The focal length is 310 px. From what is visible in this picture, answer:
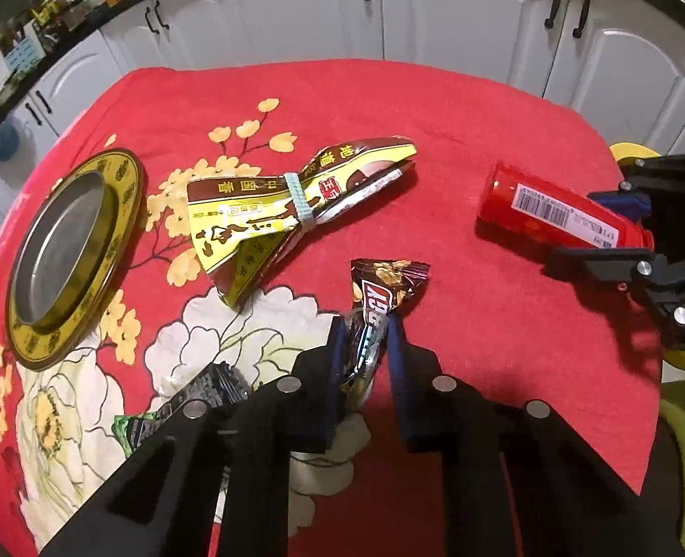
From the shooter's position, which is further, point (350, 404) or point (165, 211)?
point (165, 211)

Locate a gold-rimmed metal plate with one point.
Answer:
[65,246]

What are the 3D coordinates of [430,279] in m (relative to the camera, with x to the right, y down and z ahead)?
(0.039, 0.001, 0.133)

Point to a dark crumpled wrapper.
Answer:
(199, 396)

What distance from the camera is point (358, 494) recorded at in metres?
0.098

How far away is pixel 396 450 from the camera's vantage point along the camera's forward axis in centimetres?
10.5

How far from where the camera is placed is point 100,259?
0.507 ft

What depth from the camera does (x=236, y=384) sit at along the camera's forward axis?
0.375ft

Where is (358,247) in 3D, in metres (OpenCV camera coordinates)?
(0.007, -0.014, 0.143)

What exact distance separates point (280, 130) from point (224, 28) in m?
0.823

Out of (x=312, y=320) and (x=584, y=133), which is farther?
(x=584, y=133)

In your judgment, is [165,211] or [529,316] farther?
[165,211]

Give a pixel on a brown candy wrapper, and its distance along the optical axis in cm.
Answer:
(383, 291), 11.8 cm

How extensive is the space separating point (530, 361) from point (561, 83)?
2.245ft

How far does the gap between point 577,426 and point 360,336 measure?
0.350ft

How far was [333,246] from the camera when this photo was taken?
0.476 ft

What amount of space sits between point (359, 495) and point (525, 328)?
0.098 metres

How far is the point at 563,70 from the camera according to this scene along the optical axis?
0.405m

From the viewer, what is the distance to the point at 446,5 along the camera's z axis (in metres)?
0.406

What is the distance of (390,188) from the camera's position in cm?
15.6
